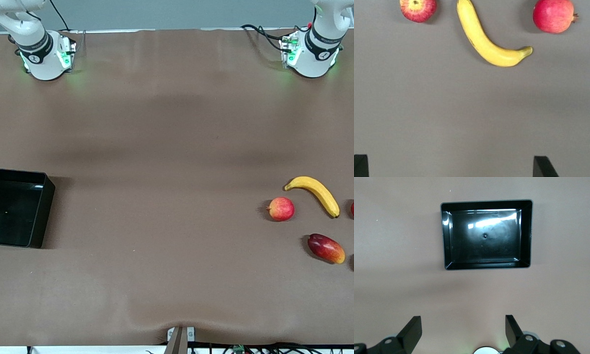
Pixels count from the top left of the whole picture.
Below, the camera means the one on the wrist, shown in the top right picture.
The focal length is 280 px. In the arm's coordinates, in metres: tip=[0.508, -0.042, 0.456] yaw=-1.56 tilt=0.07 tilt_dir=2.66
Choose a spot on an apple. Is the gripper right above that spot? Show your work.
Apple: pixel (419, 5)
Going straight down, the gripper lands at: (470, 61)
Error right in the picture ≈ -0.096 m
Error up in the picture ≈ 0.119 m
Picture right, in the arm's axes = (cos(yaw), sin(yaw)) = (cos(-1.56), sin(-1.56)) = (0.011, -1.000)
Picture up, in the arm's axes = (-sin(yaw), cos(yaw)) = (1.000, 0.011)
Move = error right × picture right + error up × picture up = -0.096 × (0.011, -1.000) + 0.119 × (1.000, 0.011) = (0.118, 0.097) m
Target = tip + move = (0.508, -0.042) + (0.118, 0.097) = (0.626, 0.055) m
Length of the move = √(0.118² + 0.097²) = 0.153 m
Lined up (within 0.02 m)? 0.153 ≥ 0.02, so no
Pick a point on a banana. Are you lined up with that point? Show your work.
Banana: pixel (483, 42)
Going straight down, the gripper lands at: (470, 61)
Error right in the picture ≈ 0.028 m
Error up in the picture ≈ 0.043 m
Picture right, in the arm's axes = (cos(yaw), sin(yaw)) = (cos(-1.56), sin(-1.56)) = (0.011, -1.000)
Picture up, in the arm's axes = (-sin(yaw), cos(yaw)) = (1.000, 0.011)
Move = error right × picture right + error up × picture up = 0.028 × (0.011, -1.000) + 0.043 × (1.000, 0.011) = (0.043, -0.028) m
Target = tip + move = (0.508, -0.042) + (0.043, -0.028) = (0.551, -0.070) m
Length of the move = √(0.043² + (-0.028)²) = 0.051 m
Lined up (within 0.02 m)? 0.051 ≥ 0.02, so no
